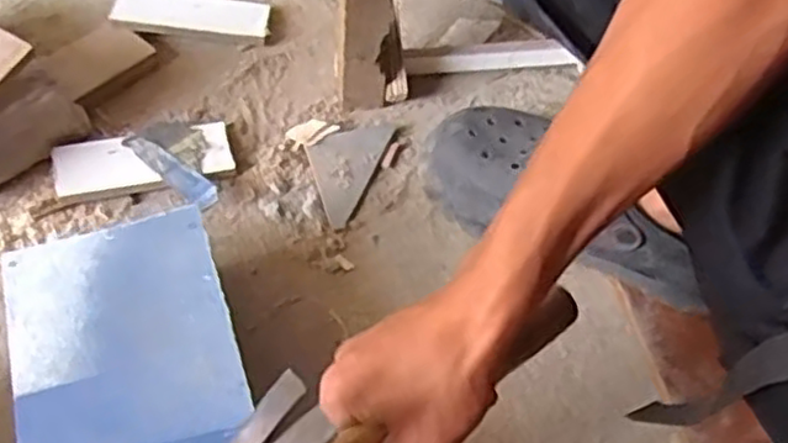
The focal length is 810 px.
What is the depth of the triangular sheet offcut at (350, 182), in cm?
70.0
